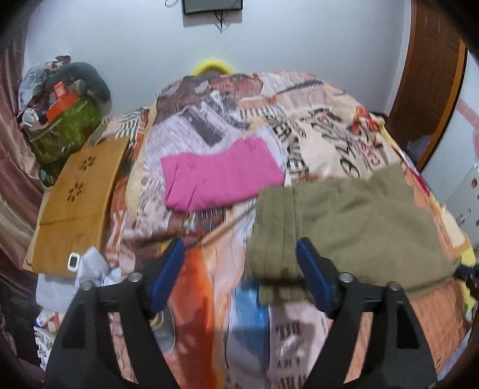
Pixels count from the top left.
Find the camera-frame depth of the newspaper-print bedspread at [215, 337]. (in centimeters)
About 17.2 cm from the camera.

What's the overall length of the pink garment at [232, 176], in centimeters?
around 24.0 cm

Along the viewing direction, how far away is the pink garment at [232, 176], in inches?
Maybe 15.3 in.

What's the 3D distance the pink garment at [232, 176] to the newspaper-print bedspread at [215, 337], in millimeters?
About 302 mm, straight-line.

